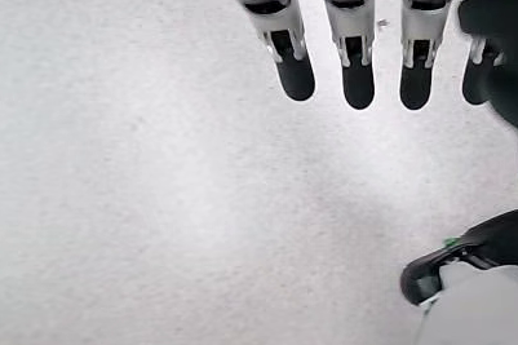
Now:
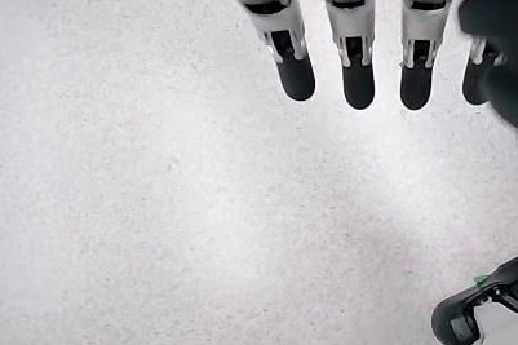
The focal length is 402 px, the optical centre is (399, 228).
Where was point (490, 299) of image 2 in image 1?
[456, 259]
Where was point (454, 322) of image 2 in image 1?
[420, 281]
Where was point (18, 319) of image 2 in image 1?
out of view
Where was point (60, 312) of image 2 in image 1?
[19, 274]
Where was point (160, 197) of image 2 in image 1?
[125, 158]
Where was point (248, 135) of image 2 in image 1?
[217, 96]
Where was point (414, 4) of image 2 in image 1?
on the gripper
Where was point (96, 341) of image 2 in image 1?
[58, 304]
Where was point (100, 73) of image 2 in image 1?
[59, 28]
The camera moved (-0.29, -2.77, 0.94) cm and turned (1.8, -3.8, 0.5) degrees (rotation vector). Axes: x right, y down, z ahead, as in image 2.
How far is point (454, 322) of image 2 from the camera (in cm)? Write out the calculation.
Match in image 1: (420, 281)
Lens distortion: small
Without the rotation = (420, 281) rotated by (-1.8, 3.8, -0.5) degrees = (448, 294)
Shift in y = 294 - 322 = -28 px
Pixels from centre = 294 - 228 = 66 px
Depth = (focal length * move down - pixels from centre * move ahead) / shift = (402 * (-2.77) - 66 * 0.94) / (-28) = (-1113.54 - 62.04) / (-28) = -1175.58 / (-28) = 42.0 cm
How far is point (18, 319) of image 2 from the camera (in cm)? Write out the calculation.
Match in image 1: out of view, so can't triangulate
Estimated depth: about 48.8 cm
